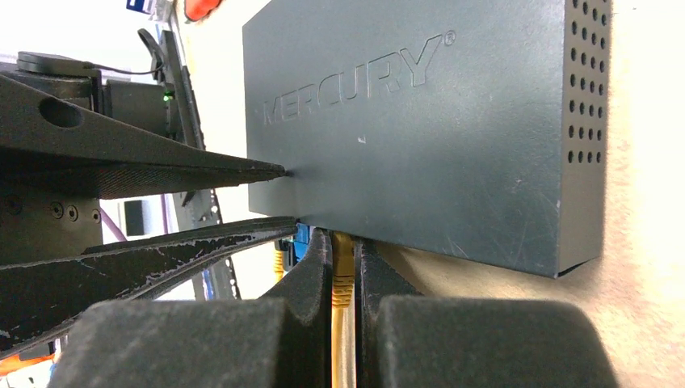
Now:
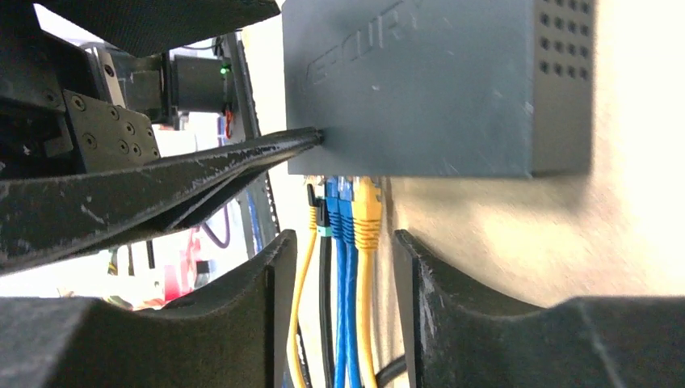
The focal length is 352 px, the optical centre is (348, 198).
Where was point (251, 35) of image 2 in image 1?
[198, 60]
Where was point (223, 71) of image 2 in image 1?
[165, 99]
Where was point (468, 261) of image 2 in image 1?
hidden
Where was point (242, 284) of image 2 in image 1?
on the gripper
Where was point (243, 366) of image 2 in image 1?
on the gripper
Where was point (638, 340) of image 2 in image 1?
on the gripper
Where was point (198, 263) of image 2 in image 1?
hidden
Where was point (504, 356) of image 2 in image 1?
on the gripper
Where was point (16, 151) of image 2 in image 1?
out of view
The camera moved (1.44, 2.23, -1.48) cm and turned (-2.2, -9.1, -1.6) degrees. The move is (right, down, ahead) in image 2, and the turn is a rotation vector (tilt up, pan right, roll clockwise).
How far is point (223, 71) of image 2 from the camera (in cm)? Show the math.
Same point in image 1: (165, 99)
Lens distortion: small
Without the rotation = (165, 99) rotated by (2.2, 9.1, 1.6) degrees = (232, 87)
Shift in y = 87 - 71 = 16 px
Pixels from centre = 87 - 198 = -111 px
Depth = (focal length * move down - pixels from centre * move ahead) / shift = (352 * 2.23 - (-111) * (-1.48)) / 16 = (784.96 - 164.28) / 16 = 620.68 / 16 = 38.8 cm
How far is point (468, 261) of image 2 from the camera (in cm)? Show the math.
Same point in image 1: hidden, so can't triangulate
Estimated depth ~ 12.4 cm
